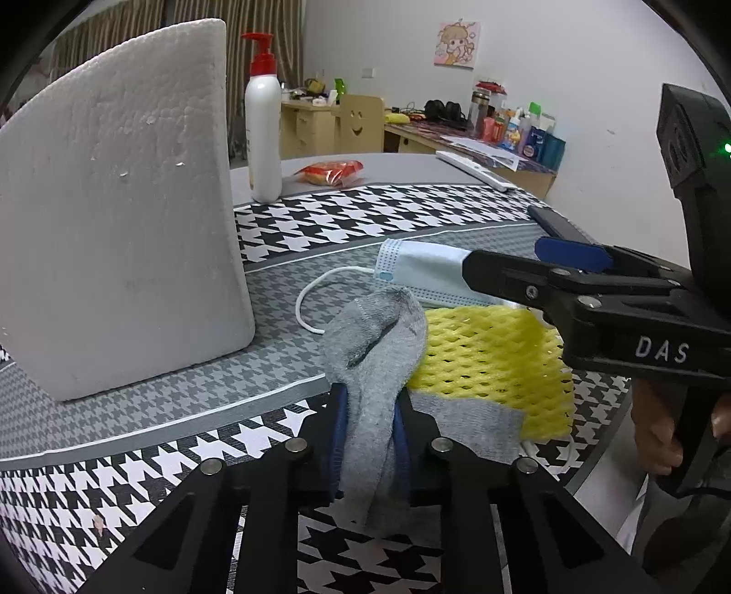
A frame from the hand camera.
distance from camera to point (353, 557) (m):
0.084
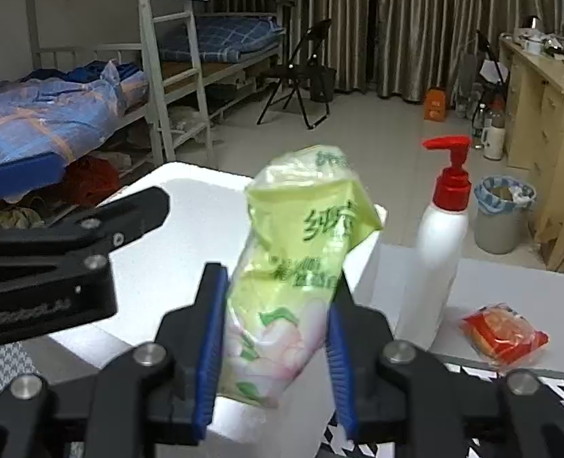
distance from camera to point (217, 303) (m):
0.100
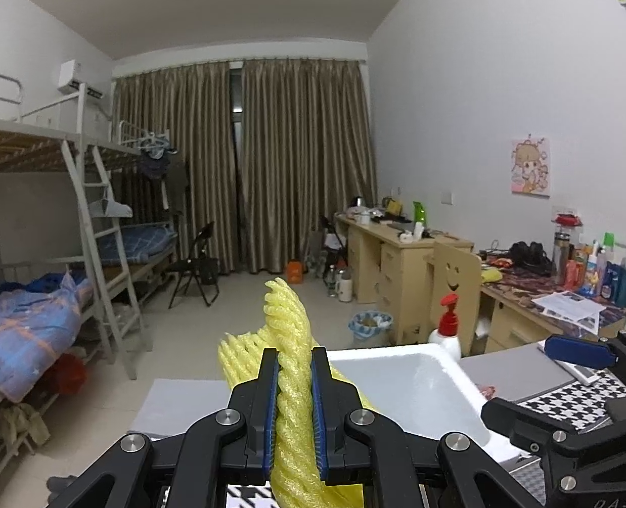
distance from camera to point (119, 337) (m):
1.490
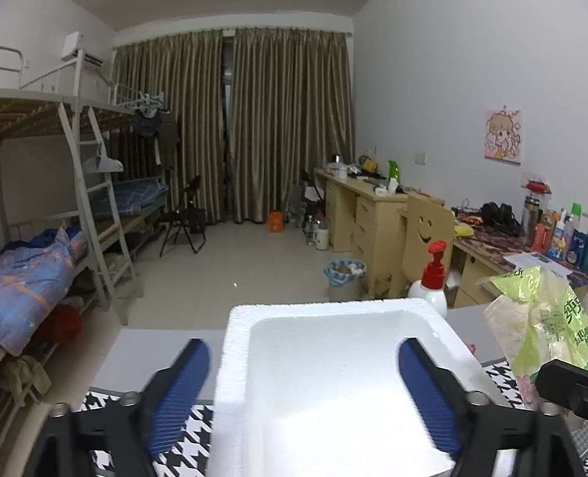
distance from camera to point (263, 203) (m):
3.685
